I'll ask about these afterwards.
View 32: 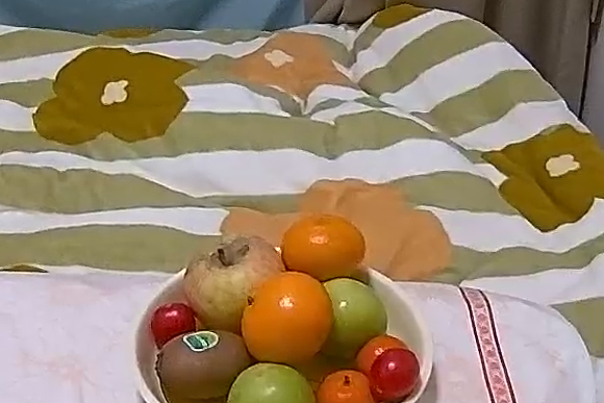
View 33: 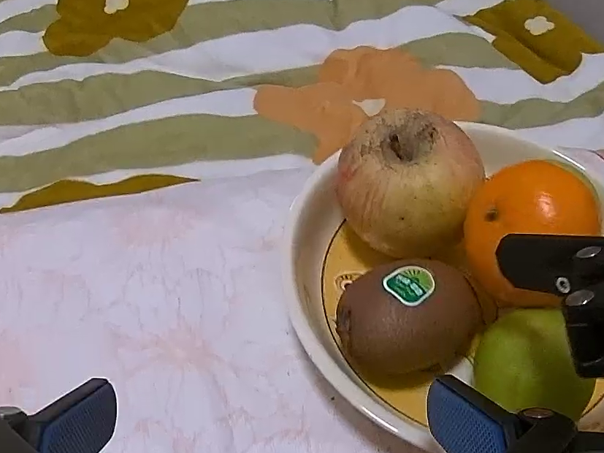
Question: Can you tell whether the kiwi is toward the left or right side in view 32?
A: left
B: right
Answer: A: left

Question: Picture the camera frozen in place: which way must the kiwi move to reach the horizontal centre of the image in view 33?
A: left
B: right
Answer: A: left

